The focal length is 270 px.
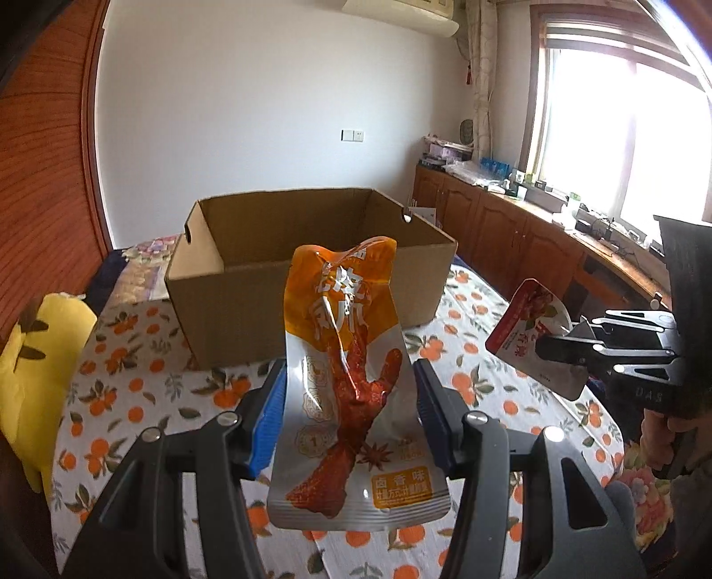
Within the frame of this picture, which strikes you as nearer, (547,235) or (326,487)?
(326,487)

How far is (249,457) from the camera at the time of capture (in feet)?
0.210

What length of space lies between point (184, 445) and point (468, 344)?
1.128ft

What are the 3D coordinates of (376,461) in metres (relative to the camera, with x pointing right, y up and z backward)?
(0.009, -0.062, -0.089)

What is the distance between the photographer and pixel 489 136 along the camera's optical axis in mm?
1631

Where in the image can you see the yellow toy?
[40, 379]

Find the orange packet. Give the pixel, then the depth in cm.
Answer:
[352, 379], 11.1 cm

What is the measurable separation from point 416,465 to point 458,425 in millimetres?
27

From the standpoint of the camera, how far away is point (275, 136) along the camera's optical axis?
159.9cm

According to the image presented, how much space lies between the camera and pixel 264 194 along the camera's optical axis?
395mm

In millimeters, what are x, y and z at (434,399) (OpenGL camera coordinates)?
(28, -36, -87)

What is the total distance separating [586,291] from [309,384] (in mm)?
1742

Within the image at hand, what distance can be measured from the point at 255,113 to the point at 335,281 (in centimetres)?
189.3

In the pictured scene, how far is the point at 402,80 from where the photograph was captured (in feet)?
5.249

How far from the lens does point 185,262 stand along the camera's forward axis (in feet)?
0.801

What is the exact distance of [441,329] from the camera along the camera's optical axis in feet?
1.174

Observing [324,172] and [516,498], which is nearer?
[516,498]

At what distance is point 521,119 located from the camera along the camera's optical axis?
135.8 cm

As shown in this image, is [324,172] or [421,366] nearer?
[421,366]

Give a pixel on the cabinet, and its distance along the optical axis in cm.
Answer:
(512, 223), 132.3 cm

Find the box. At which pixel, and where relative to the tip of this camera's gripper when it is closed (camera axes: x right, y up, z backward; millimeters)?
[237,316], offset (-106, 16, -104)
